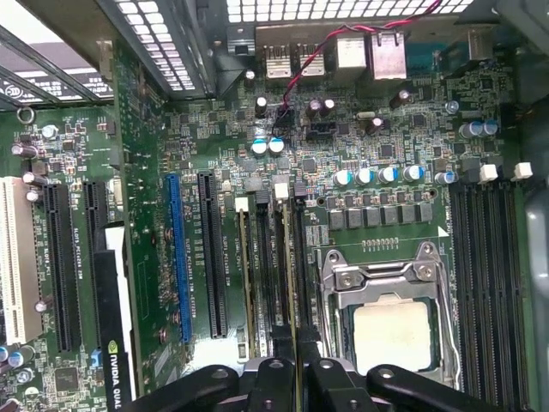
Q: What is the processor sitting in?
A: A silver metal socket frame
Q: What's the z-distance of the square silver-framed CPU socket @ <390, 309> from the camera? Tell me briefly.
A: Close to 19.1 centimeters.
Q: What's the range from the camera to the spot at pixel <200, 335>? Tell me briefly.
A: Depth: 19.2 centimeters.
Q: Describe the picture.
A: A black gripper reaches into an open computer case with a green motherboard, a processor in a metal frame, memory slots, expansion slots and a red wire near the top.
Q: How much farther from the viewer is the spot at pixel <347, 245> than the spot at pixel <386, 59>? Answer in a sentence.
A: The spot at pixel <347, 245> is farther by 2.8 centimeters.
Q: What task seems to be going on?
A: The gripper seems to be inserting or removing a memory stick on a computer motherboard.
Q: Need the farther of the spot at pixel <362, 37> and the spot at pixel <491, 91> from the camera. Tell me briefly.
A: the spot at pixel <491, 91>
